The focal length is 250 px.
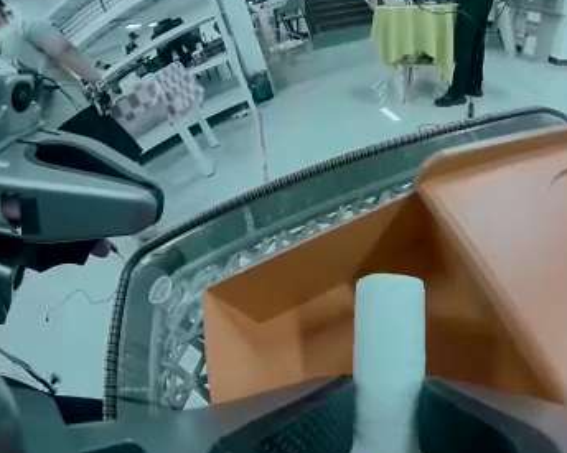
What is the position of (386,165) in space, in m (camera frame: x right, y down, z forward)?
(0.108, -0.070, 0.253)

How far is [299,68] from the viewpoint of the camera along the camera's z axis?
2759 mm

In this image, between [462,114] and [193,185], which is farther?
[193,185]

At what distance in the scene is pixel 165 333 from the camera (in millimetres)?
233

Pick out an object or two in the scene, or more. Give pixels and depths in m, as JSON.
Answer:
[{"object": "cylinder", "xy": [388, 361], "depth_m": 0.082}]

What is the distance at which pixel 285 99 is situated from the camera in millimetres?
2508

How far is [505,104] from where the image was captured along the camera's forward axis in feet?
4.268

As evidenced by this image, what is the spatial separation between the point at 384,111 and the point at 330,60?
1.512 meters

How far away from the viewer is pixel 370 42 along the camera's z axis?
2.538 metres

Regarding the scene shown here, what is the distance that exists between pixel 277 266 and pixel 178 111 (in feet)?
5.629

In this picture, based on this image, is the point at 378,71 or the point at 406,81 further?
the point at 378,71

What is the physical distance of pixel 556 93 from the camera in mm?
1211

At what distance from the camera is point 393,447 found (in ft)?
0.234

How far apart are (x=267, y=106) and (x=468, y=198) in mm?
2736

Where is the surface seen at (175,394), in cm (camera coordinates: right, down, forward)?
(-10.1, 13.4, 19.2)

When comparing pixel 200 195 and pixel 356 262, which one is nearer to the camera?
pixel 356 262

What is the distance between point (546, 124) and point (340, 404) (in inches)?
15.78

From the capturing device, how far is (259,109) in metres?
2.563
